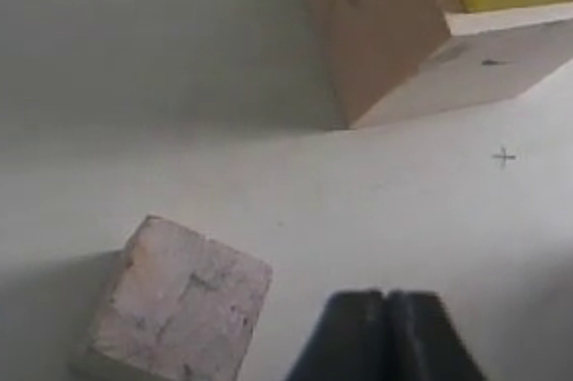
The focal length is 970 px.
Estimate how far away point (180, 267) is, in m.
0.26
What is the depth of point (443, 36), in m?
0.29
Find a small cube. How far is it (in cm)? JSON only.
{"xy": [174, 322], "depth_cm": 25.7}
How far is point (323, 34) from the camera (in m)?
0.35
